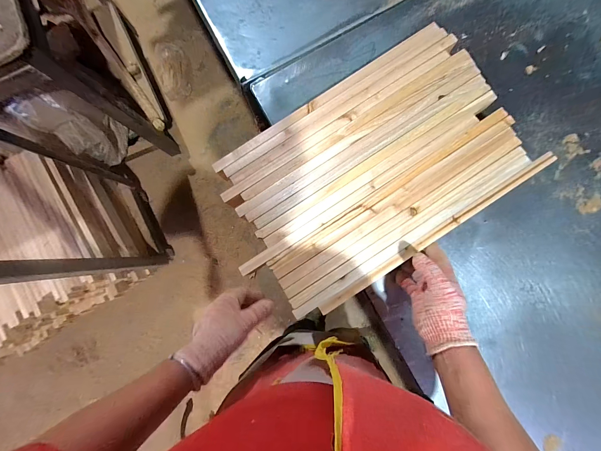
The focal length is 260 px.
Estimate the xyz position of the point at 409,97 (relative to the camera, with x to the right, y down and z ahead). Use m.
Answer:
(0.205, -0.241, 0.494)

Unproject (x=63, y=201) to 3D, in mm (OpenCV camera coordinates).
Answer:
(-773, -79, 857)

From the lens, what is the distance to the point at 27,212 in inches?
34.29

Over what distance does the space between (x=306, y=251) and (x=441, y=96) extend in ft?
1.27

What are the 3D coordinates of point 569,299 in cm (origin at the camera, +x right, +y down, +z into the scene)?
(51.7, 14.2, 50.5)

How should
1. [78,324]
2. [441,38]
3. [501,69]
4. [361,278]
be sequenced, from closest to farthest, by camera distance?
[361,278] → [441,38] → [501,69] → [78,324]

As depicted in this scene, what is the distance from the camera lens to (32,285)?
0.84m

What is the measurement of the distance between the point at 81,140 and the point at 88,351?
1058 millimetres

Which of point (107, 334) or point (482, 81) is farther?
point (107, 334)

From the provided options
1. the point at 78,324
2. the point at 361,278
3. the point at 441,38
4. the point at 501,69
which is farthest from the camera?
the point at 78,324

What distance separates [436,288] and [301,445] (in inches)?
10.55

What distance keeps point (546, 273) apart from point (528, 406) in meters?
0.25

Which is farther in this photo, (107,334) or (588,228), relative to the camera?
(107,334)

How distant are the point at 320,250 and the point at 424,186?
222mm

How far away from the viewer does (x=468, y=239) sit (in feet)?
1.71

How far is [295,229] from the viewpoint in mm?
476

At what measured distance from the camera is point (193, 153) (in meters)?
1.34

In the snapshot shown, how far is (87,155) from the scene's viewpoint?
1.01 m

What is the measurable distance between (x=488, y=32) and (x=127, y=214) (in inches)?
51.85

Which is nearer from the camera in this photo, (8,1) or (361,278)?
(361,278)

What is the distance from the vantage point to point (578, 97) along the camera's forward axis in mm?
548

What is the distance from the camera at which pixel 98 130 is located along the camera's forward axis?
1020 millimetres

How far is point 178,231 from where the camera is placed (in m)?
1.31
